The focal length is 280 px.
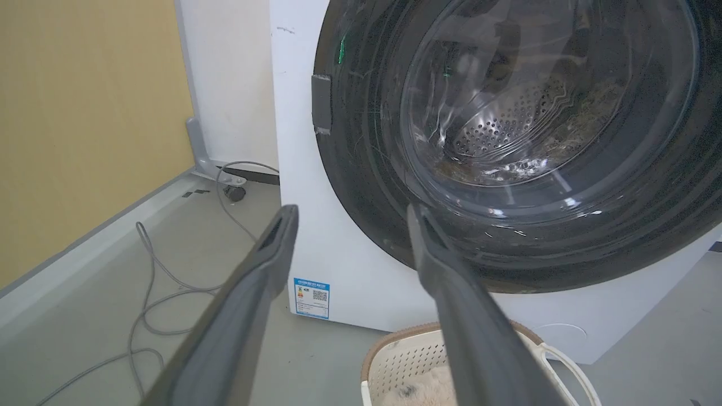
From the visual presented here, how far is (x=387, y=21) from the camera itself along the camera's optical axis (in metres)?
0.261

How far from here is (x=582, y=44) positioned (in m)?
0.289

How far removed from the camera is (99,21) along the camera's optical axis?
579mm

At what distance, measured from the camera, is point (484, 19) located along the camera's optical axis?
28.6 cm

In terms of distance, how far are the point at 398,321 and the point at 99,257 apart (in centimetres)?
78.2

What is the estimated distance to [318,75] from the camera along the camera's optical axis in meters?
0.284

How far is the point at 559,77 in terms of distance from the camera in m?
0.317

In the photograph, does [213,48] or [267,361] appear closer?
[267,361]

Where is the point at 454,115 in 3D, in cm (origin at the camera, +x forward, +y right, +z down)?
(36.0, 12.5, -10.6)

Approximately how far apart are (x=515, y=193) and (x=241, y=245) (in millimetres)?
693

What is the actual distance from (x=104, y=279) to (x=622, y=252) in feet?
3.352

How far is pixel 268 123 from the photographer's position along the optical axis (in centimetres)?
92.5

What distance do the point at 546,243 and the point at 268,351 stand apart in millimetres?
518

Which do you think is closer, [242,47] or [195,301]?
[195,301]

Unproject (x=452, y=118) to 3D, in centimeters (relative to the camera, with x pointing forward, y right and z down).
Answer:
(36.2, 12.2, -10.4)

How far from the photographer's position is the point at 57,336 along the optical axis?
1.696 ft

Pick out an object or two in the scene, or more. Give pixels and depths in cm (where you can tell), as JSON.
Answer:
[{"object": "blue label", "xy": [312, 296], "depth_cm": 52.8}, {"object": "glass", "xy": [507, 118]}, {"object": "yellow wall", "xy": [84, 113], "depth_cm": 59.7}]

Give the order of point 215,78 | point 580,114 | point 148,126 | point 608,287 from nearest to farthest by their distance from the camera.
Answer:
point 580,114 → point 608,287 → point 148,126 → point 215,78
